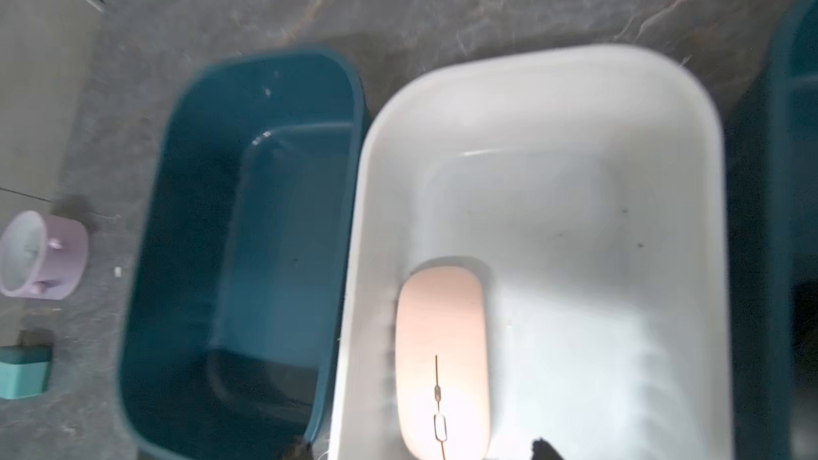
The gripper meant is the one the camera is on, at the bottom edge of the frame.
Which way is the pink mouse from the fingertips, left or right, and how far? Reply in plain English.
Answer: For the fingers to line up with the pink mouse, the hand should shift 1.0 centimetres right.
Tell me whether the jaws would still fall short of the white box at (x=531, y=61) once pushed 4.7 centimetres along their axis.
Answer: yep
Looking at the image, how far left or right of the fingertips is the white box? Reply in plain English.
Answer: For the fingers to line up with the white box, the hand should shift 4.8 centimetres right.
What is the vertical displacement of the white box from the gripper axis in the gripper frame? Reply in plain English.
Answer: To bring the jaws onto the white box vertically in the wrist view, the gripper should travel 9.8 centimetres up.
